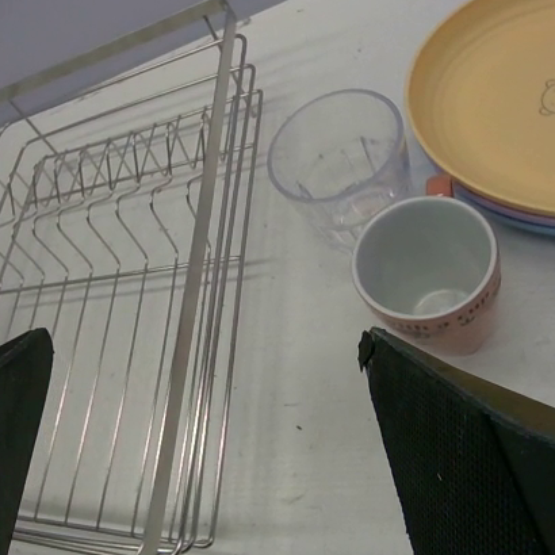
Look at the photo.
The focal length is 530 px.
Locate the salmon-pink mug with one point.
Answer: column 428, row 274
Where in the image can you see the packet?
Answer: Not in this picture.
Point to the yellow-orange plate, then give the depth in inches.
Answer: column 502, row 96, 13.5 inches
